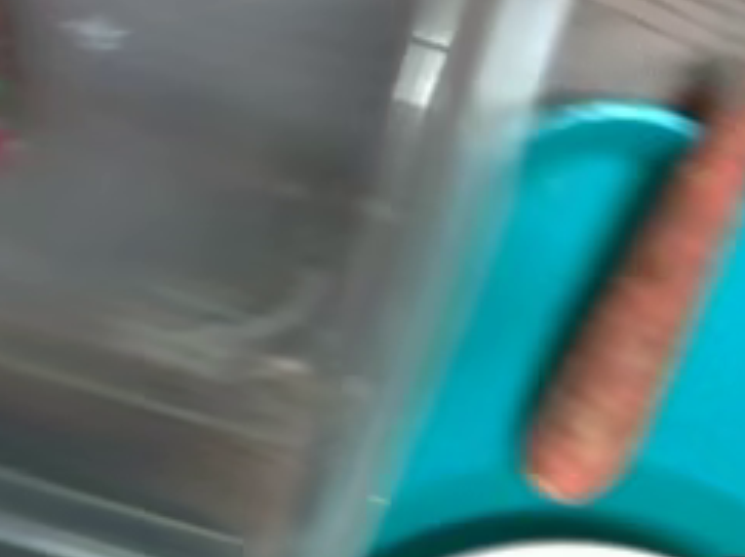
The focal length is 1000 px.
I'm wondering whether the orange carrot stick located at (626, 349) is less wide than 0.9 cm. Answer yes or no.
no
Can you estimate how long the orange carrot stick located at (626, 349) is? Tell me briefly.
It's 10.9 cm long.
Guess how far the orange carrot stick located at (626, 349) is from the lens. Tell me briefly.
It's 25.6 cm away.
